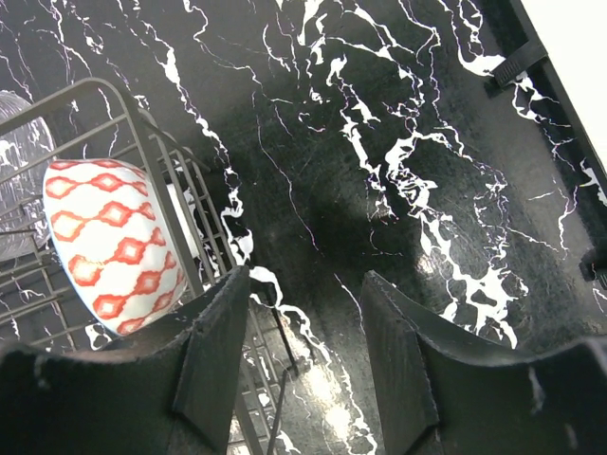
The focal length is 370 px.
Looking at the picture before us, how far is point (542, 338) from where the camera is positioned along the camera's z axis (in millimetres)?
254

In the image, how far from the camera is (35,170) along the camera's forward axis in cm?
34.1

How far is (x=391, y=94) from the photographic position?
26.4 centimetres

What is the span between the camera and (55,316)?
35.0 cm

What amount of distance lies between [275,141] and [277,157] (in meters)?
0.012

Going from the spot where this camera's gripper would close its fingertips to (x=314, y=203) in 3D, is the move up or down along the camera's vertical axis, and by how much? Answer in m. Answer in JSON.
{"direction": "up", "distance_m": 0.041}

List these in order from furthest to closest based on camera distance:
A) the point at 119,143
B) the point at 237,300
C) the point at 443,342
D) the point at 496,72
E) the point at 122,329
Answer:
the point at 119,143, the point at 496,72, the point at 122,329, the point at 237,300, the point at 443,342

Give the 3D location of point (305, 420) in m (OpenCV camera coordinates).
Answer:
(-0.001, 0.153, 0.299)

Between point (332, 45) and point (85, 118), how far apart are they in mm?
224

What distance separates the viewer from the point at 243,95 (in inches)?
11.40

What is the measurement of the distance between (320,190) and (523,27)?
0.172m

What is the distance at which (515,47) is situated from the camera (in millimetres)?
243

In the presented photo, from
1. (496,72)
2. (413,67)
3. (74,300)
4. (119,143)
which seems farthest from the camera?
(74,300)

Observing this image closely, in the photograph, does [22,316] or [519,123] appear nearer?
[519,123]

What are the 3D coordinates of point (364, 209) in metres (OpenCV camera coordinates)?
(0.042, -0.017, 0.275)

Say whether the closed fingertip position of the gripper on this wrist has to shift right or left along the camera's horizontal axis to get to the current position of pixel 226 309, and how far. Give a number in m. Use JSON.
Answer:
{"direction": "left", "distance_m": 0.022}

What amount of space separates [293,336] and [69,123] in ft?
0.894

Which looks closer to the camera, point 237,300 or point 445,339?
point 445,339

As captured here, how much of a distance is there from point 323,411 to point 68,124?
0.332m

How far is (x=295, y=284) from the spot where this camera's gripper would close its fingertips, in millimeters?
144

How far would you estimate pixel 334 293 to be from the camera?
285mm

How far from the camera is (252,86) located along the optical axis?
28.7 centimetres

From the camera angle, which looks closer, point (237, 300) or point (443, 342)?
point (443, 342)

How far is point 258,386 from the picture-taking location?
1.004ft

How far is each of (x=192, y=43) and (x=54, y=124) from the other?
0.152m

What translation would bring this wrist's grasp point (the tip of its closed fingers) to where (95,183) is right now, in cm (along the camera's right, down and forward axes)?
(-10.7, -4.4, 3.9)

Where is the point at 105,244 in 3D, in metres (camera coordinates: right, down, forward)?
(-0.101, 0.006, 0.185)
